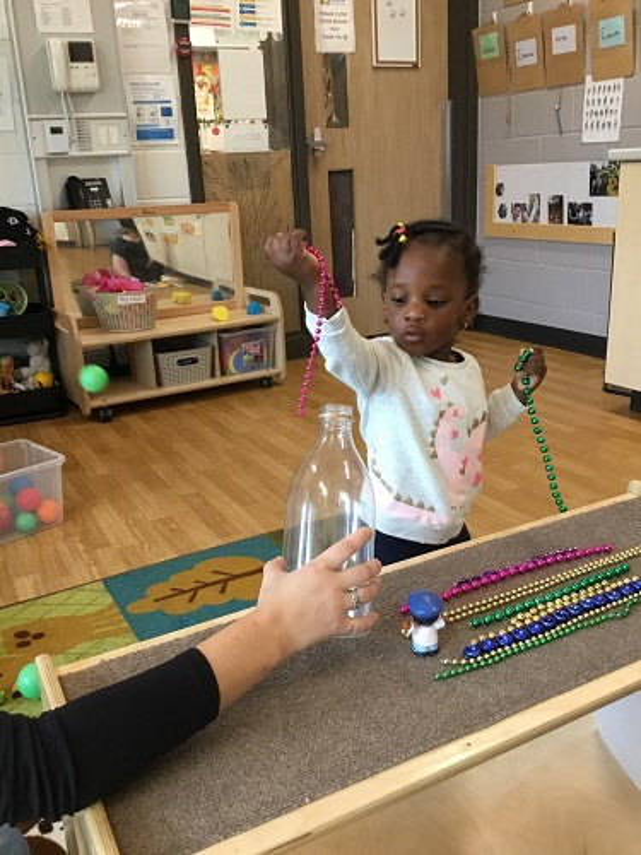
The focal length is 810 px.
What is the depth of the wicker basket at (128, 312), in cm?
337.5
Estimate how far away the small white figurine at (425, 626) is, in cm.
86.9
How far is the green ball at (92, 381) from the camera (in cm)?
321.7
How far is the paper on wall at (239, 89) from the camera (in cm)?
385.2
